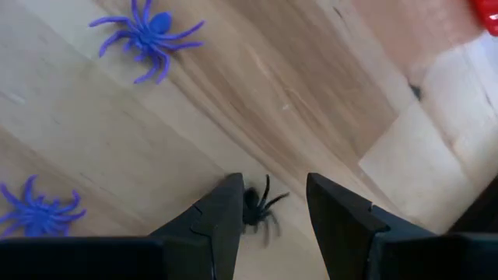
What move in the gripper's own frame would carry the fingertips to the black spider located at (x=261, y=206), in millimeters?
7 mm to the left, 15 mm down and 4 mm forward
